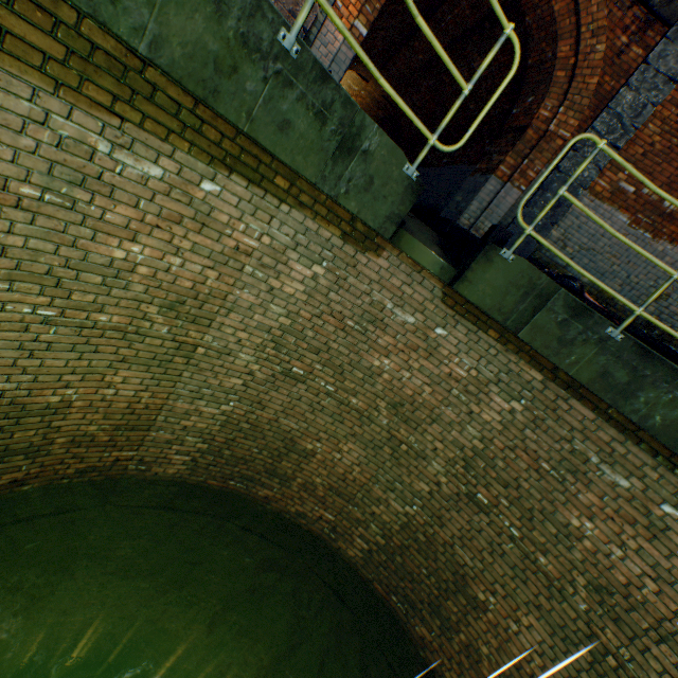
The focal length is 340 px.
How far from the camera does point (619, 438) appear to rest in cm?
396

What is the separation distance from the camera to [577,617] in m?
3.98

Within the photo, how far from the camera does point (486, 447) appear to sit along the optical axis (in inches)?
181

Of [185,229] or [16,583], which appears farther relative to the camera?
[16,583]

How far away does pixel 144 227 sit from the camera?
2.75 m

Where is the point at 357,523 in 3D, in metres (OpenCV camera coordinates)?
(0.29, 2.91, 5.33)

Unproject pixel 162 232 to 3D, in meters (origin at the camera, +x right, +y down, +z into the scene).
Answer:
(-1.49, -0.90, 2.87)

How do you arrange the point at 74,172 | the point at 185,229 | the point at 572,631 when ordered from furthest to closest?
the point at 572,631, the point at 185,229, the point at 74,172

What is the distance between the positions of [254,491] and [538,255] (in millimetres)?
6830

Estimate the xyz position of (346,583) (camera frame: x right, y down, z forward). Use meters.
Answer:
(0.13, 4.01, 5.56)

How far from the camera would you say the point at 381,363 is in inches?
179

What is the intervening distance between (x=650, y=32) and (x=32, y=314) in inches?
377

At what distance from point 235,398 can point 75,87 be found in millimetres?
3332

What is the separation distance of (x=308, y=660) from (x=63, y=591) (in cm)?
419

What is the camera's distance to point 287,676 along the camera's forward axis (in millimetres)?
6117

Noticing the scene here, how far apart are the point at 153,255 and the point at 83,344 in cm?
105

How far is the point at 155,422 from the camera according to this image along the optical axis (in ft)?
13.7

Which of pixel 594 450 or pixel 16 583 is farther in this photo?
pixel 16 583

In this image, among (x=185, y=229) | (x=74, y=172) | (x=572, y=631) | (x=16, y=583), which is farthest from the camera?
(x=16, y=583)

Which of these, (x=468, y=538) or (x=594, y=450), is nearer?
(x=594, y=450)

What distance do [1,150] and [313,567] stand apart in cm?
636

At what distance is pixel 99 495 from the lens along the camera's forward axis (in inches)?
175

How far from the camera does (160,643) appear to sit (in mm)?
6656
